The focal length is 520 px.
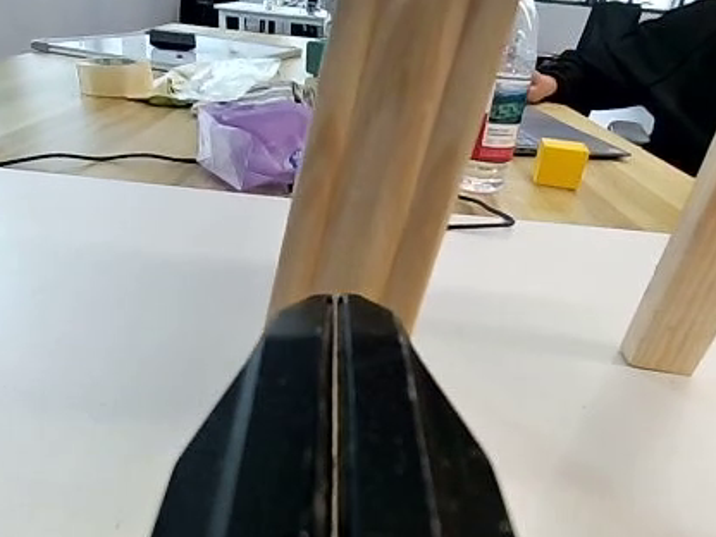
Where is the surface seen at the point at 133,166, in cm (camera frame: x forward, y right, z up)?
(54.7, -24.3, 11.1)

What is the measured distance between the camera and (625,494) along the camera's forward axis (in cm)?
22.7

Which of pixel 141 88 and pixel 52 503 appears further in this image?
pixel 141 88

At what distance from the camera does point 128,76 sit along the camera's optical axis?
0.819 m

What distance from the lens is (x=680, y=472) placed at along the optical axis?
9.56 inches

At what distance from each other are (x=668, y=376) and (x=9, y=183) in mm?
504

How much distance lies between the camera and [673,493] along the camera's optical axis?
0.231 m

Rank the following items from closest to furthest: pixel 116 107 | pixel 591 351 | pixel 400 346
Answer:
pixel 400 346 < pixel 591 351 < pixel 116 107

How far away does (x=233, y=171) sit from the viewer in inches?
19.92

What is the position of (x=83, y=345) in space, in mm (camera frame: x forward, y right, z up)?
(265, -144, -40)

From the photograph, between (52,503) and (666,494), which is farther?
(666,494)

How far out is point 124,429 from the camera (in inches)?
8.62

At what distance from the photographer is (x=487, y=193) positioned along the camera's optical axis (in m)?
0.593

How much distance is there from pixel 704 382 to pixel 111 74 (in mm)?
864

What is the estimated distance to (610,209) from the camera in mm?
592

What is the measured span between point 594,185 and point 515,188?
0.116 meters

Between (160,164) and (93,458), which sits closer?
(93,458)

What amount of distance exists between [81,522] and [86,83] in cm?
81.7

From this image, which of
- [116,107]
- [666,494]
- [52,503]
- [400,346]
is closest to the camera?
[400,346]

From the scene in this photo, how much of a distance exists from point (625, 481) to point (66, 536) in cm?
22.3

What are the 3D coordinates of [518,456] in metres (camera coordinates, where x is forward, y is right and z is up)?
(0.238, 0.071, -0.084)

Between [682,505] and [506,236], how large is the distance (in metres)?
0.259

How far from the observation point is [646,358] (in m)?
0.304
